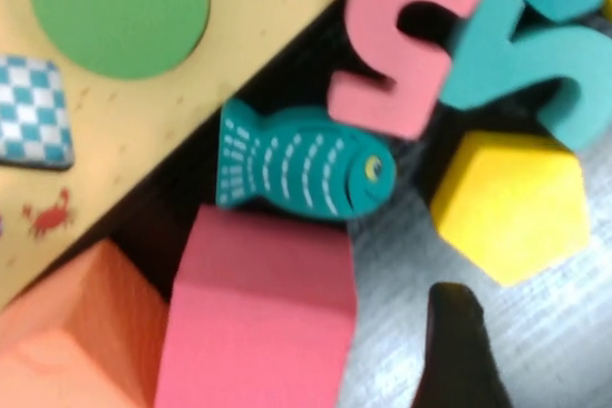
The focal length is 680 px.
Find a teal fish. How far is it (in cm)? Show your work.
Location: (302, 163)
Edge pixels: (218, 153), (394, 170)
Size in the image = sqrt((394 - 218)^2 + (170 - 153)^2) = 177 px
True size: about 3.9 cm
Depth = focal length * true size / size in the image = 680 * 3.9 / 177 = 15.0 cm
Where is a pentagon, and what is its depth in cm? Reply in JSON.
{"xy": [510, 206], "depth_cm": 15.3}
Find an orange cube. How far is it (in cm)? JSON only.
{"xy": [54, 360], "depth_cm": 13.6}
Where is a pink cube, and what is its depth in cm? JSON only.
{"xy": [258, 321], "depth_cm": 13.4}
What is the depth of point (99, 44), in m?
0.137
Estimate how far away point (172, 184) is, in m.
0.161
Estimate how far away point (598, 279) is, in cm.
17.4
